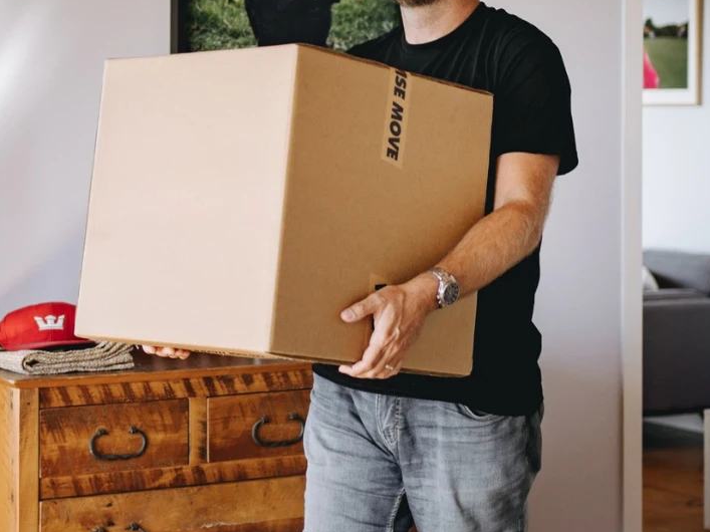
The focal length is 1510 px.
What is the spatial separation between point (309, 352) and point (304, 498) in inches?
38.1

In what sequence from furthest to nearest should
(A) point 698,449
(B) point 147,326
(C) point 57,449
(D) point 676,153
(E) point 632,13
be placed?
(D) point 676,153 > (A) point 698,449 > (E) point 632,13 > (C) point 57,449 > (B) point 147,326

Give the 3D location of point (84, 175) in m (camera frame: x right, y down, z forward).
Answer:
(-0.57, -0.19, 3.15)

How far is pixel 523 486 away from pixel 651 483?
3.42 metres

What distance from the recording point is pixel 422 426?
2277 mm

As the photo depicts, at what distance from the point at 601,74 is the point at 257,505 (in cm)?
153

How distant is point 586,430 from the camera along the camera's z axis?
3855mm

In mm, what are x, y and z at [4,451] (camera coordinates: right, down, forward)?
(-626, 332, 2682)

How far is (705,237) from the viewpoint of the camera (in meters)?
7.66

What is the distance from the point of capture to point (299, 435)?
293 cm

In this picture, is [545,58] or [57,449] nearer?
[545,58]

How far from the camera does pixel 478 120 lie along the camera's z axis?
6.73 ft

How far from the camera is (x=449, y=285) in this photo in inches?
77.1

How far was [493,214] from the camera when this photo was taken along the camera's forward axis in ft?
6.76

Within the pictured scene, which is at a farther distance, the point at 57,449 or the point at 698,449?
the point at 698,449

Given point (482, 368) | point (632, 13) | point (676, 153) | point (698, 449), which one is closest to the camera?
point (482, 368)

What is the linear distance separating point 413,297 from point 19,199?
1397mm

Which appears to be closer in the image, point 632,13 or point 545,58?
point 545,58

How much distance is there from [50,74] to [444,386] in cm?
128

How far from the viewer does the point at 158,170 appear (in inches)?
73.3

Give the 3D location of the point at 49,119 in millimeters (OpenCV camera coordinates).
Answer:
(-636, -303, 3091)

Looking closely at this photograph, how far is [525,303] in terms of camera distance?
2.29 meters

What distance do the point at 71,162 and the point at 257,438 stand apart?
0.72 meters
